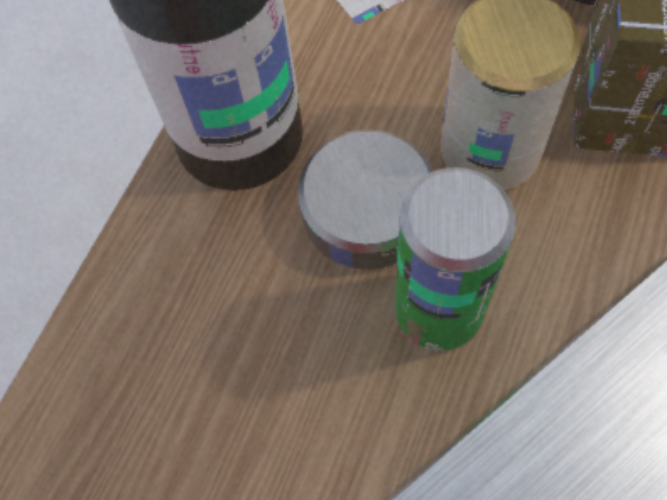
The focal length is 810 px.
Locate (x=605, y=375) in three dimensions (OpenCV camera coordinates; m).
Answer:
(0.153, 0.070, 0.460)

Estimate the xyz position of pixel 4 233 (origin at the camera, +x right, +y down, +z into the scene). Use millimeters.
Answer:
(-589, -31, 1444)

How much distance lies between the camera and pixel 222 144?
0.477m

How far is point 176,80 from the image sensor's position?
0.420 meters

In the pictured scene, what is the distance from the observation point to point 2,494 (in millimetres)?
463

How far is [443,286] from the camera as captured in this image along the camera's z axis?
0.383 meters

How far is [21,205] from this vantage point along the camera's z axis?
1.466 metres

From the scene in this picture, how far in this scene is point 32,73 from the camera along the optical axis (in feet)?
5.190

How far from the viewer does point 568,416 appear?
45.3 centimetres

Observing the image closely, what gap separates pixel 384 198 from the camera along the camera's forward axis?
0.485 metres

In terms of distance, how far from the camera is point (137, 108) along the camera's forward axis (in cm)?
153.6
